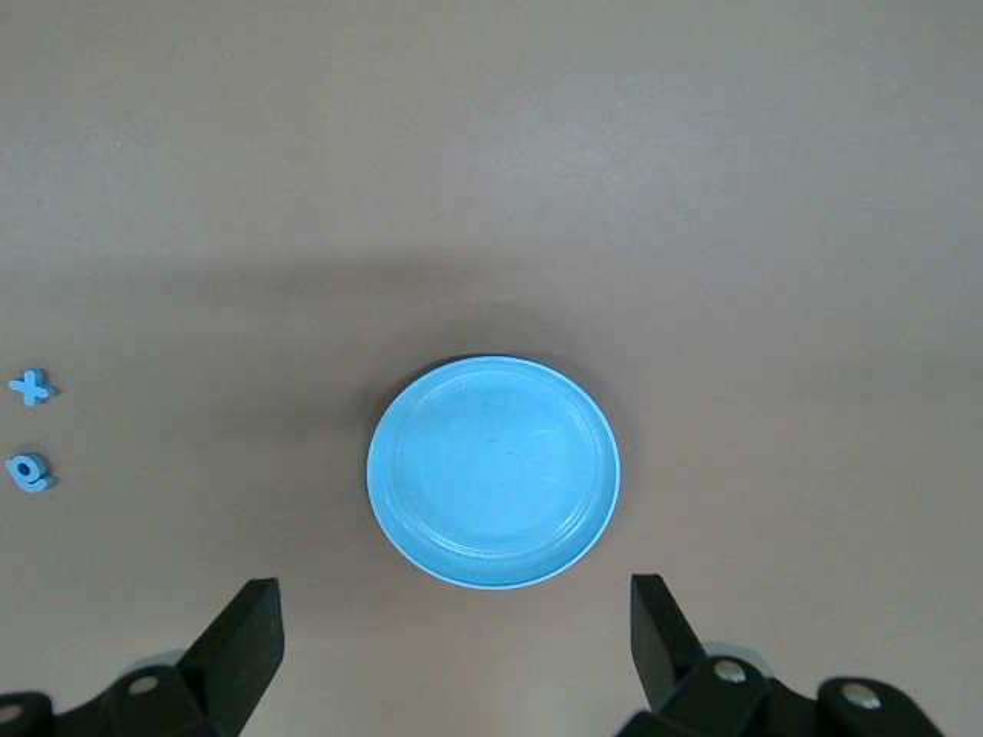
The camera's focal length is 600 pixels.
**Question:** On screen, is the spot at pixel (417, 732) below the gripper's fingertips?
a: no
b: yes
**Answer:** b

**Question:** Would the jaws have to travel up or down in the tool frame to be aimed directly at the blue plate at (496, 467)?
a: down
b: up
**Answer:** a

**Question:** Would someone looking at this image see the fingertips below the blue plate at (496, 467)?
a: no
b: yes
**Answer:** b

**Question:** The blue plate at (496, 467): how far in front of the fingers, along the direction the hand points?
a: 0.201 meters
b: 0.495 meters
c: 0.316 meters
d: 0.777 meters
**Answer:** c

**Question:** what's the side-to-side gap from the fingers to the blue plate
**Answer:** Right 0.015 meters

